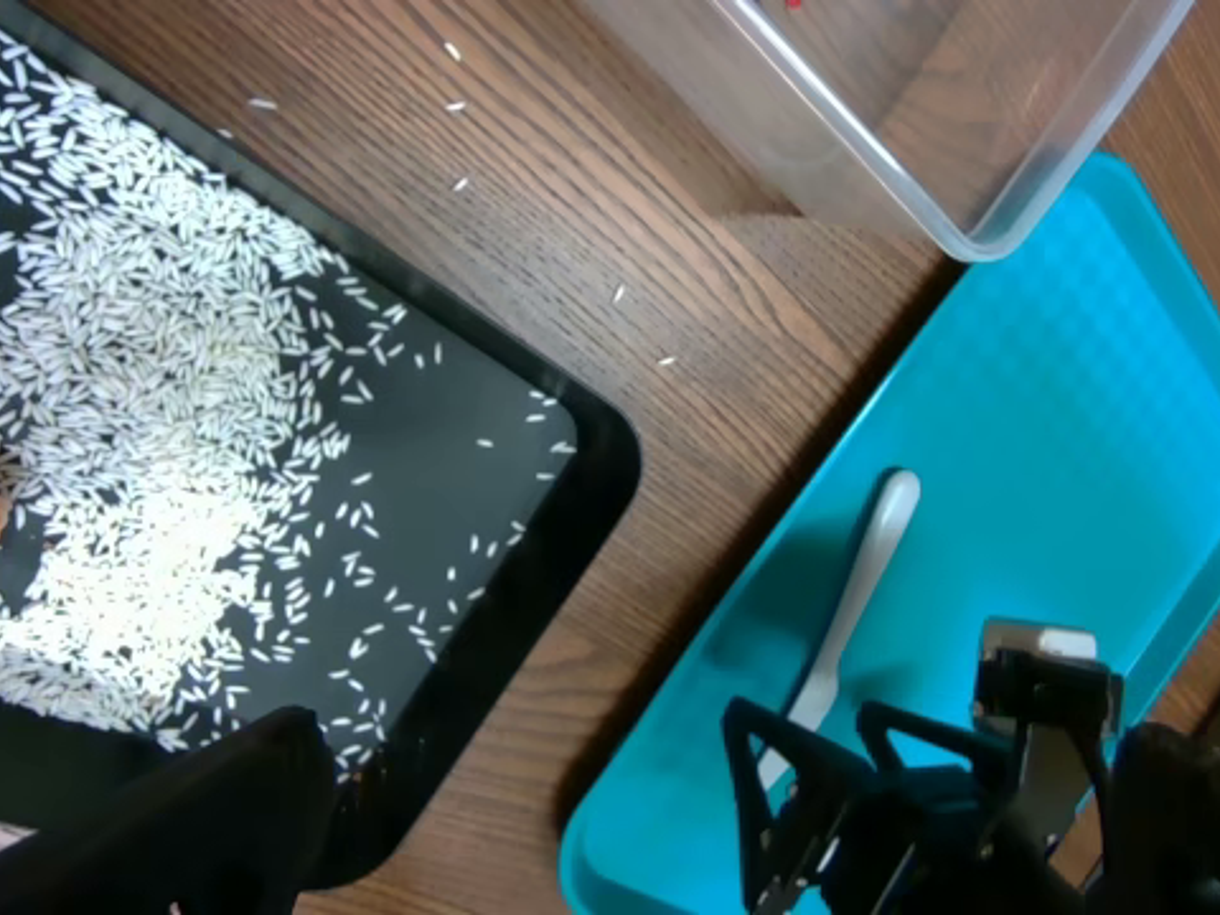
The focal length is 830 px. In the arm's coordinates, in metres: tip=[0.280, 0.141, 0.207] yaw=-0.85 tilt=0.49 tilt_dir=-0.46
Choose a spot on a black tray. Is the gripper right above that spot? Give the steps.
Black tray: pixel (16, 766)
Spot straight below the gripper: (439, 404)
Offset right in the picture ≈ -0.127 m
Offset up in the picture ≈ -0.092 m
Picture right, in the arm's axes = (cos(yaw), sin(yaw)) = (cos(-0.85), sin(-0.85)) = (0.660, -0.751)
Picture up, in the arm's axes = (-sin(yaw), cos(yaw)) = (0.751, 0.660)
Move = offset right · picture right + offset up · picture up = -0.127 · (0.660, -0.751) + (-0.092) · (0.751, 0.660) = (-0.153, 0.035) m
Goal = tip + move = (0.280, 0.141) + (-0.153, 0.035) = (0.127, 0.176) m
Length of the move = √((-0.153)² + 0.035²) = 0.157 m
Lined up (within 0.02 m)? 0.157 ≥ 0.02, so no
